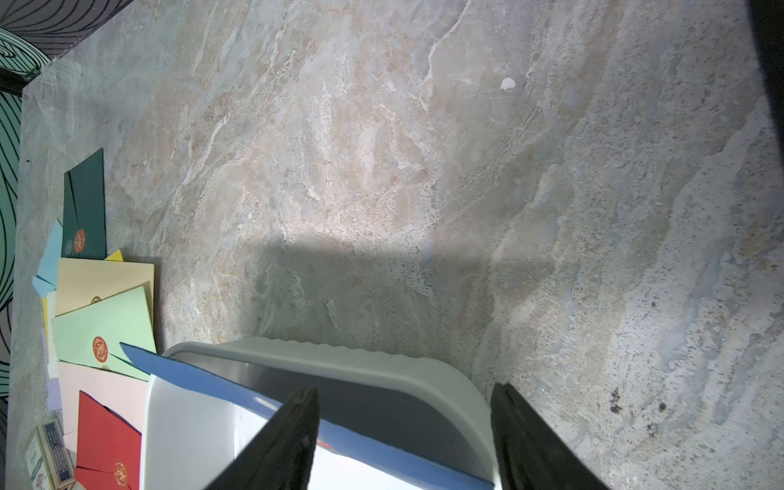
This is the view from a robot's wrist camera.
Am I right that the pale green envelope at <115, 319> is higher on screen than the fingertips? yes
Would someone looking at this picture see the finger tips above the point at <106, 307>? no
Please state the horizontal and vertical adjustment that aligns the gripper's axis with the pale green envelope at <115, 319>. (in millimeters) 326 mm left, 125 mm down
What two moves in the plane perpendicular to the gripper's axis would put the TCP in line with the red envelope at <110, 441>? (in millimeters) 336 mm left, 246 mm down
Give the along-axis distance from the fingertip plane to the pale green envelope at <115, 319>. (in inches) approximately 7.0 in
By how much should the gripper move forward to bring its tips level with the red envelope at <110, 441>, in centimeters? approximately 12.3 cm
